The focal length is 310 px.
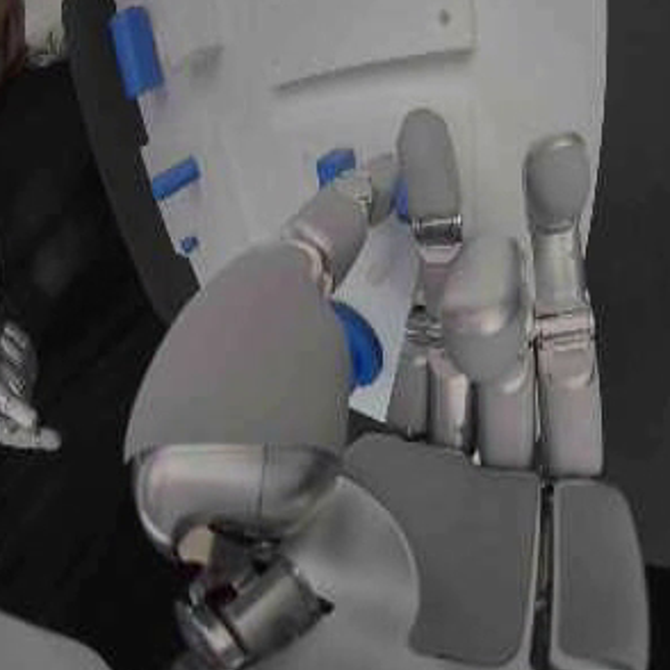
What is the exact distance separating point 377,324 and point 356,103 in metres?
0.114

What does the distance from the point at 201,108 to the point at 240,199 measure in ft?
0.222

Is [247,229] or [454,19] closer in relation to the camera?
[454,19]

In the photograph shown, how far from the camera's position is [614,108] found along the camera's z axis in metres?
0.067

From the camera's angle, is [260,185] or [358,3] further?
[260,185]

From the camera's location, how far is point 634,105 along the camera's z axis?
0.200ft

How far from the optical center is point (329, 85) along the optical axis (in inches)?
5.11

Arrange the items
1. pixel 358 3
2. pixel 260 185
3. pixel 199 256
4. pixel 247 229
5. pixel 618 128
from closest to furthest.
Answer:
pixel 618 128
pixel 358 3
pixel 260 185
pixel 247 229
pixel 199 256

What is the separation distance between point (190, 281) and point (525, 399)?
0.450 metres

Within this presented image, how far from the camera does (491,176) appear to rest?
10.8 centimetres

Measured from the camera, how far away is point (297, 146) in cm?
15.5

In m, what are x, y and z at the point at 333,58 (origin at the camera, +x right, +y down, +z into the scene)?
(-0.003, -0.097, 0.113)

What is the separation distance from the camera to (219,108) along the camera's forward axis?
0.188 m

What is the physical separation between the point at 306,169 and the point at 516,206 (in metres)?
0.111

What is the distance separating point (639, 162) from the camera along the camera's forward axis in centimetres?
7.0

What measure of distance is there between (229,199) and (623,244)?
0.824ft

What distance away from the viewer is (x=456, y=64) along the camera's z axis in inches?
3.61

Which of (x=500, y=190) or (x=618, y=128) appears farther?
(x=500, y=190)

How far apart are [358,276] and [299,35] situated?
0.378ft

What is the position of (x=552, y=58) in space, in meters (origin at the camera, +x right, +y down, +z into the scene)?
(0.075, -0.075, 0.069)

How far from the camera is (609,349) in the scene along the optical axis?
11.8 centimetres

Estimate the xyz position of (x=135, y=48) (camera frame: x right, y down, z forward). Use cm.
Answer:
(-17.7, -17.8, 18.2)

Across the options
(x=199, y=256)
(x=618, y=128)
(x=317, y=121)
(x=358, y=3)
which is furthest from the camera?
(x=199, y=256)
